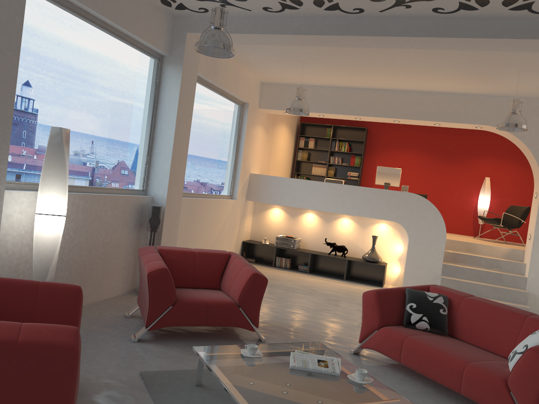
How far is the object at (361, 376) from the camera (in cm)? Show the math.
Edge pixels: (348, 374), (373, 379)
Physical size ≈ 17.2 cm
Size in pixels = √((373 − 348)² + (379 − 374)²) = 25 px
Focal length ≈ 470 px
Distance from the camera = focal length × physical size ÷ size in pixels = 470 × 17.2 ÷ 25 = 323.4 cm
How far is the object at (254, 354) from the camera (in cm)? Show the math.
Edge pixels: (241, 352), (262, 352)
Physical size ≈ 15.0 cm
Size in pixels = 262 − 241 = 21 px
Distance from the camera = focal length × physical size ÷ size in pixels = 470 × 15.0 ÷ 21 = 335.7 cm
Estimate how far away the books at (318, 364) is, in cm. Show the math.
Edge pixels: (290, 359), (340, 366)
Physical size ≈ 36.5 cm
Size in pixels = √((340 − 290)² + (366 − 359)²) = 50 px
Distance from the camera = focal length × physical size ÷ size in pixels = 470 × 36.5 ÷ 50 = 343.1 cm
